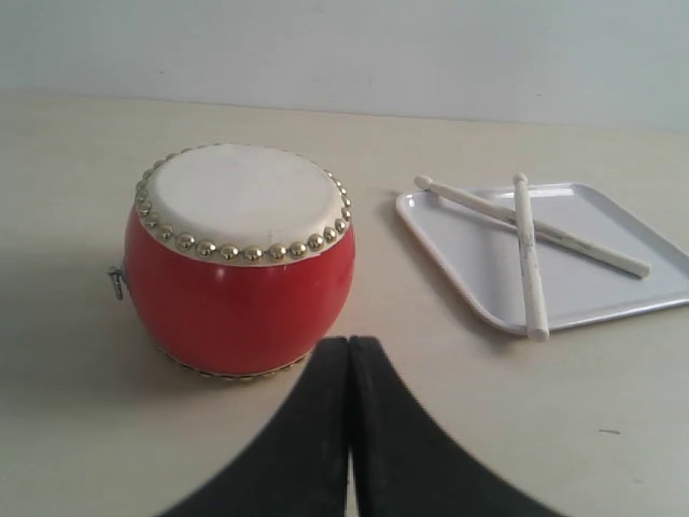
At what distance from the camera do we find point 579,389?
361mm

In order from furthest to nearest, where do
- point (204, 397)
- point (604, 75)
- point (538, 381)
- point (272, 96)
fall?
point (604, 75)
point (272, 96)
point (538, 381)
point (204, 397)

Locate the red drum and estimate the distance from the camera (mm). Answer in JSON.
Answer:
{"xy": [239, 264], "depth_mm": 267}

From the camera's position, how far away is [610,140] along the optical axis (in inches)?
29.61

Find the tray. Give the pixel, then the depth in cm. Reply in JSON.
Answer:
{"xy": [636, 291], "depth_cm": 45.9}

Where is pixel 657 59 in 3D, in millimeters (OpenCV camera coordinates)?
(431, -239, 734)

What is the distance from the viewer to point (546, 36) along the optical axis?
67.9cm

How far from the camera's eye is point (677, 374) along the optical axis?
38.7cm

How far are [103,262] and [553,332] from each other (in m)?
0.340

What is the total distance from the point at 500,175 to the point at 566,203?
78 millimetres

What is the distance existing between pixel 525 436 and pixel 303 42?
0.483 meters

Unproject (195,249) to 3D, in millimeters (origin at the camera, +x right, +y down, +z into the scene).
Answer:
(-74, 7, 267)

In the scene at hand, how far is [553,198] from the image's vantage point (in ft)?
1.898

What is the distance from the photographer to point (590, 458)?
318 millimetres

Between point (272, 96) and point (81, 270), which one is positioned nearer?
point (81, 270)

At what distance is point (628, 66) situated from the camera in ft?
2.398

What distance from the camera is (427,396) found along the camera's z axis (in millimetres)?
336

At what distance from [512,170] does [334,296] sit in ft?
1.277

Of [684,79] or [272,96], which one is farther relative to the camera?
[684,79]
